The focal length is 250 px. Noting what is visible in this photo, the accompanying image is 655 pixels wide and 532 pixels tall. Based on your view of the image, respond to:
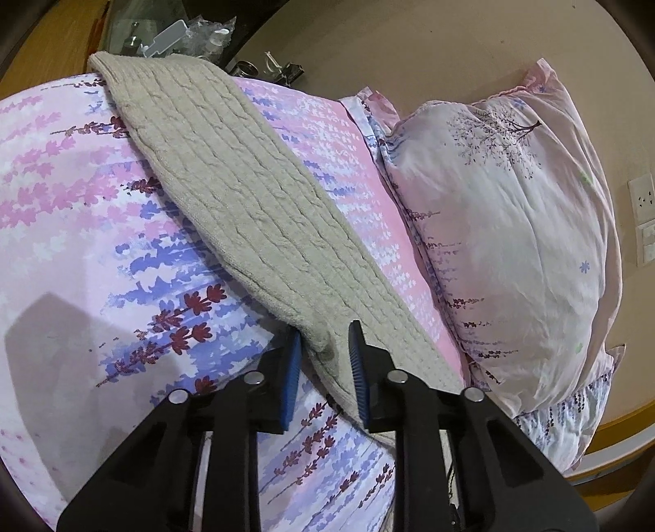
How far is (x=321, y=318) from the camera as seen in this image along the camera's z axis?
128 millimetres

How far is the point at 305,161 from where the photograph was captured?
0.570 ft

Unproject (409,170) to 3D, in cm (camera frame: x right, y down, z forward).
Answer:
(9.1, -10.6, 25.4)

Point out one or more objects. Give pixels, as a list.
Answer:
- wall socket [643,201]
- cluttered nightstand [184,37]

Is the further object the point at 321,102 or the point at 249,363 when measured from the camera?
the point at 321,102

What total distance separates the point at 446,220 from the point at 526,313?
15.4cm

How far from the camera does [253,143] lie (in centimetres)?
12.8

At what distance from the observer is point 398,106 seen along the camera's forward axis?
0.392m

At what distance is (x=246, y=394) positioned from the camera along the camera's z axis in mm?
66

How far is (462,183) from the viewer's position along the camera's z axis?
0.752 feet

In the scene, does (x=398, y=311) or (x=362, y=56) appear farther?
(x=362, y=56)

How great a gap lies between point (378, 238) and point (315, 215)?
91 millimetres

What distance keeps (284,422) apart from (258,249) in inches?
3.02

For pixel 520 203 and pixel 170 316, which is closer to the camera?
pixel 170 316

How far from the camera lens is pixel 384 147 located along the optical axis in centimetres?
27.2

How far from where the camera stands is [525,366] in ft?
0.819

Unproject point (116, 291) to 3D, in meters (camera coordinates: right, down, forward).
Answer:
(-0.076, 0.009, 0.068)

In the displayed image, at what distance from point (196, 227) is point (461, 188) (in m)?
0.249
